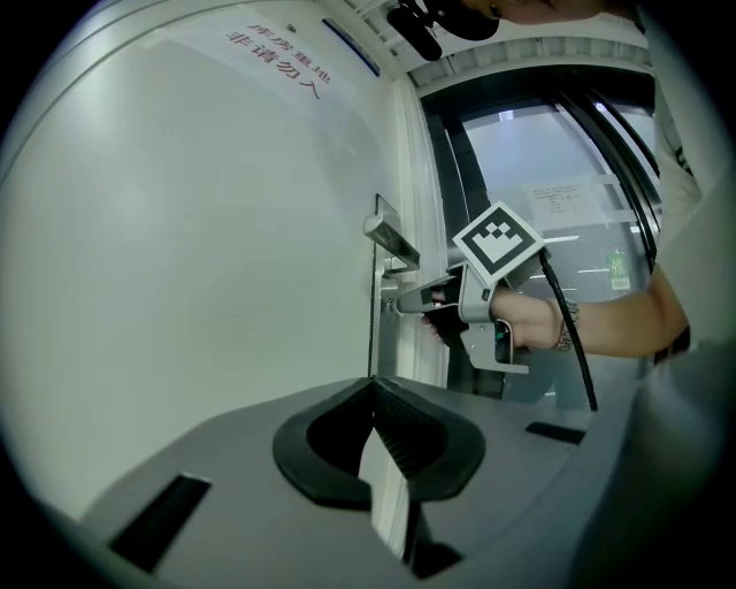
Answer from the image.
Question: how far the spot at (524, 315) from the spot at (426, 236)
(in mm) Just the number.
Answer: 272

Question: what's the real distance the spot at (334, 241) to the spot at (274, 196)
(in mm) Just the number.
Answer: 85

Question: the depth at the spot at (514, 258) in mm? Just the number.
Answer: 121

